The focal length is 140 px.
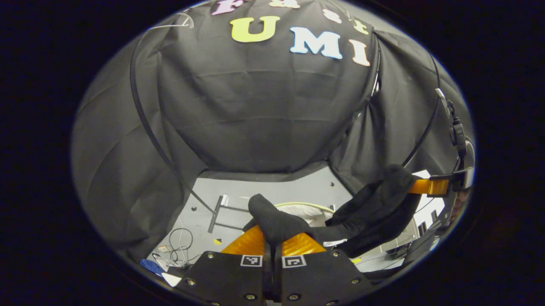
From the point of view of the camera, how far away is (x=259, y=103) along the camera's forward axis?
80.5cm

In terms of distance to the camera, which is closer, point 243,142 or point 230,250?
point 230,250

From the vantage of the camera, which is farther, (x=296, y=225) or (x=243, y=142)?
(x=243, y=142)

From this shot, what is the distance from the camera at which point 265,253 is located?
0.241 ft

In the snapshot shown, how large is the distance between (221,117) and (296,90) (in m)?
0.530

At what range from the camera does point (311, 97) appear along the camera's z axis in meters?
0.806

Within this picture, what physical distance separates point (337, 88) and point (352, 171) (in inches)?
33.77

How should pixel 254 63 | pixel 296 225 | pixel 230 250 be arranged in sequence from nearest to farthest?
1. pixel 230 250
2. pixel 296 225
3. pixel 254 63

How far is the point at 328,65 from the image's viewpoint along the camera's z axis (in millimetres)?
649

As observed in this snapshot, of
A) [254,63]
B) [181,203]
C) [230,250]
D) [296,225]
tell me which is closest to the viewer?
[230,250]

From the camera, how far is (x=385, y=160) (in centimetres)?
81.5

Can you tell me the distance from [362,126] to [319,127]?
1.562 ft

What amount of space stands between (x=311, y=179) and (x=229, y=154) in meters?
0.735

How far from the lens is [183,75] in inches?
22.96

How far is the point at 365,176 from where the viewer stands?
0.988m

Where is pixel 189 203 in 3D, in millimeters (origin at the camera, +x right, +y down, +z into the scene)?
(-684, 467, 893)

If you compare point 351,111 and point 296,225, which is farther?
point 351,111

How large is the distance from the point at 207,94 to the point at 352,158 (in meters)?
1.344

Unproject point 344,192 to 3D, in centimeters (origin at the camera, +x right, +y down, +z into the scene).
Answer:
(63.1, 38.4, 102.7)

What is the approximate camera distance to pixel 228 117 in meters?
0.839

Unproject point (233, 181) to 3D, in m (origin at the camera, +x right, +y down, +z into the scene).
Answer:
(-0.326, 0.269, 1.094)

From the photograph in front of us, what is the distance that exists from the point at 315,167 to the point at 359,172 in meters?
0.429

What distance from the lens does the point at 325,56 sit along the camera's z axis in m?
0.606
